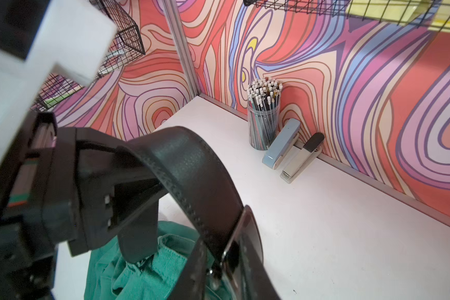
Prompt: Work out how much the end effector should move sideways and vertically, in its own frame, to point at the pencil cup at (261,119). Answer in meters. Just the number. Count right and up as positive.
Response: (+0.093, -0.061)

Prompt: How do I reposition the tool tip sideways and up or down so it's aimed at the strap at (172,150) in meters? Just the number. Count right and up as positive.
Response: (-0.029, +0.043)

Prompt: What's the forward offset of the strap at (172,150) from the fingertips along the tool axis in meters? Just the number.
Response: 0.019

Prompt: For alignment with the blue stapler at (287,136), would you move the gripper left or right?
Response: right

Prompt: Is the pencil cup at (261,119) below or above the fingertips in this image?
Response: above

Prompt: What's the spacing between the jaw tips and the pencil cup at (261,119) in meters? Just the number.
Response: 0.390

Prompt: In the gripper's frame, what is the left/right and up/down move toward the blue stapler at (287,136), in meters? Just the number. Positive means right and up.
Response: (+0.173, -0.112)

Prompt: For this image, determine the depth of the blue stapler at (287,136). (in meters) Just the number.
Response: 0.488

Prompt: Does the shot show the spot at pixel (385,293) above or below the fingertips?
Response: below

